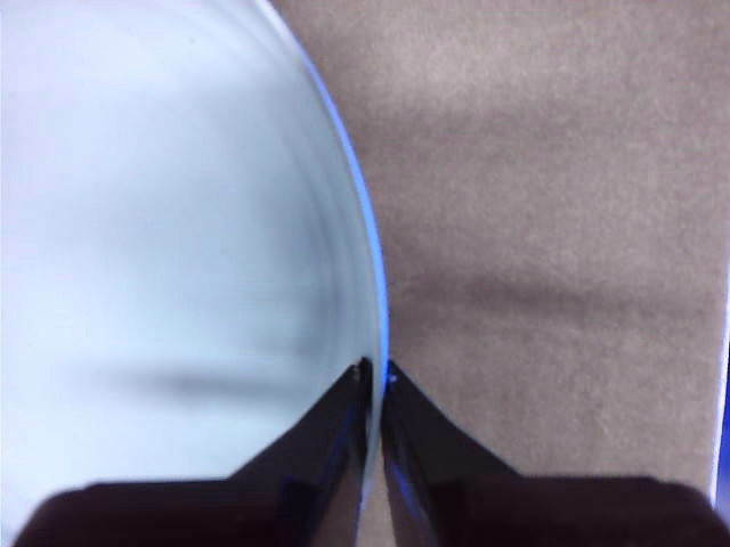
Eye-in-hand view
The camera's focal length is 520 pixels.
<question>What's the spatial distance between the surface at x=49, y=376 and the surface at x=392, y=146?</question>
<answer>19 centimeters.</answer>
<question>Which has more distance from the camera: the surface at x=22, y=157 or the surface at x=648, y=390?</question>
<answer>The surface at x=648, y=390.</answer>
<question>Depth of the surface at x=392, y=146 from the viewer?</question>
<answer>29 centimeters.</answer>
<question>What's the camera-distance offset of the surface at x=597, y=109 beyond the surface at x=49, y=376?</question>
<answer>5 centimeters.</answer>
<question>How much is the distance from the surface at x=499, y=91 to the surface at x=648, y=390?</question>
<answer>15 centimeters.</answer>
